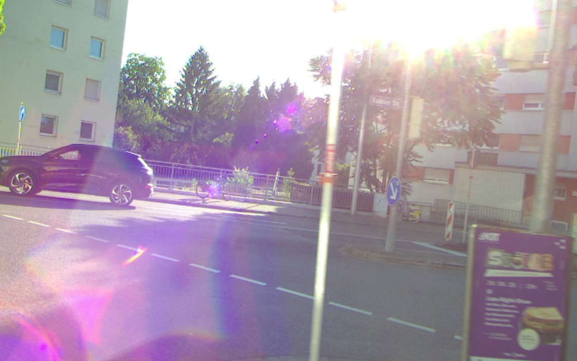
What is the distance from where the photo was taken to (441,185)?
40377mm

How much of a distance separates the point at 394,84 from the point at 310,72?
13.4 feet

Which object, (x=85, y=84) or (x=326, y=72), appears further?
(x=85, y=84)

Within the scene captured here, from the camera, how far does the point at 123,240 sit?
8195 mm

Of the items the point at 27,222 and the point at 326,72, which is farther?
the point at 326,72

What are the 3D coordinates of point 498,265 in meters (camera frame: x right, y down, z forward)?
(1.33, 0.52, 3.42)

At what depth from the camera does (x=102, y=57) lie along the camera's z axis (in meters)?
33.3

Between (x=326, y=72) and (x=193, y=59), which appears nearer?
(x=326, y=72)

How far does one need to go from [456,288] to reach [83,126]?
99.0ft

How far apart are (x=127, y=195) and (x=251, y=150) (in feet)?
209

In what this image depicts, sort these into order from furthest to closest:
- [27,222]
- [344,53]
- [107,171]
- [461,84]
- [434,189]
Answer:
1. [434,189]
2. [461,84]
3. [107,171]
4. [27,222]
5. [344,53]

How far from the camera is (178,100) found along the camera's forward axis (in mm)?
65708

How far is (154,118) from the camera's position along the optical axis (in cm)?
7352

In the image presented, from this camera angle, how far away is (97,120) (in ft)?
109

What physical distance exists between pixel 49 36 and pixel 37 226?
85.2ft

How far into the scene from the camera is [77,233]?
27.0 ft

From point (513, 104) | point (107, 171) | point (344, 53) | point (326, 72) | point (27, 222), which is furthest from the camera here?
point (513, 104)

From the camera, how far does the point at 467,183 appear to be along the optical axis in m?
37.5

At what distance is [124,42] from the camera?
112 feet

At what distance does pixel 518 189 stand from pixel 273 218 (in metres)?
22.7

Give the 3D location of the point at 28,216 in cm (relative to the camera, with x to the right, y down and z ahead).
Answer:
(-505, 68, 931)

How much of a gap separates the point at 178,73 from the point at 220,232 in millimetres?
59290

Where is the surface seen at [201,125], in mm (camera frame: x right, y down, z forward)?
(-11537, -6934, 64986)
